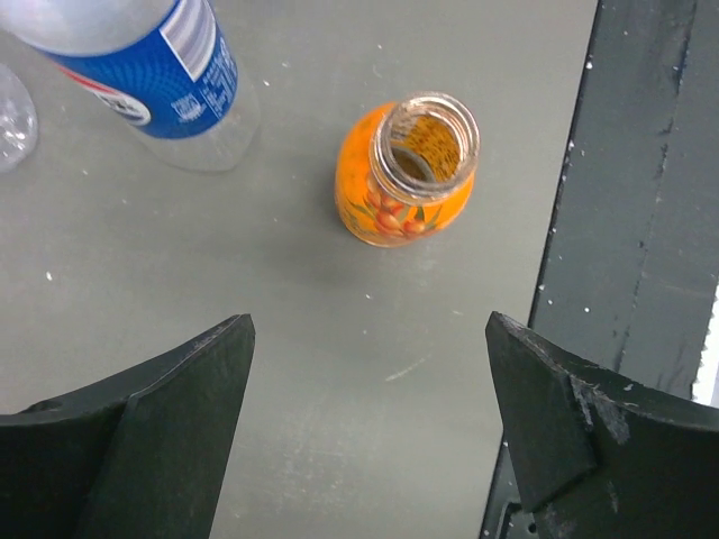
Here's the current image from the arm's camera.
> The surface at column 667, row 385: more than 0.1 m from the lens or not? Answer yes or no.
Yes
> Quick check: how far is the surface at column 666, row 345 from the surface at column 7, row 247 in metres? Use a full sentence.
The surface at column 7, row 247 lies at a distance from the surface at column 666, row 345 of about 0.402 m.
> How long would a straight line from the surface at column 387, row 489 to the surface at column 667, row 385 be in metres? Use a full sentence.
Measured point to point, the surface at column 387, row 489 and the surface at column 667, row 385 are 0.189 m apart.
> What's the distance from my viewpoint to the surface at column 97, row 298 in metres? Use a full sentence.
The distance between the lens and the surface at column 97, row 298 is 0.252 m.
